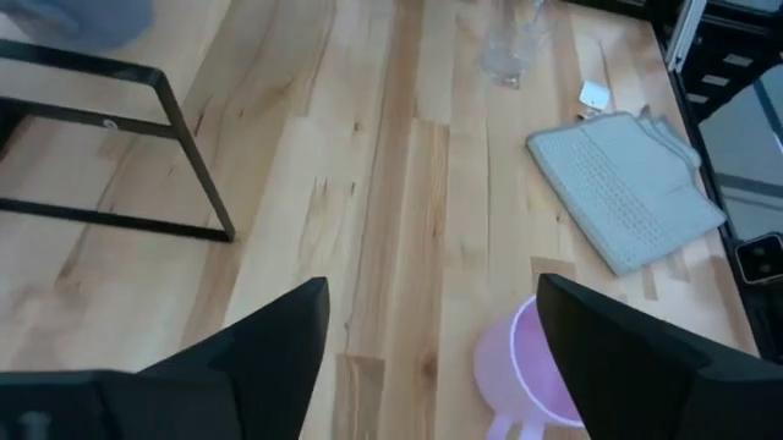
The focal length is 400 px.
- gripper line-up move for the pink mug at (x=526, y=395): Right 70 millimetres and down 125 millimetres.
- gripper line-up move for the blue-grey mug at (x=75, y=25): Left 180 millimetres and up 84 millimetres.
- the blue-grey mug at (x=75, y=25) along-axis offset from fingertips: 134 millimetres.
- forward fingertip travel left to the pink mug at (x=526, y=395): 94 millimetres.
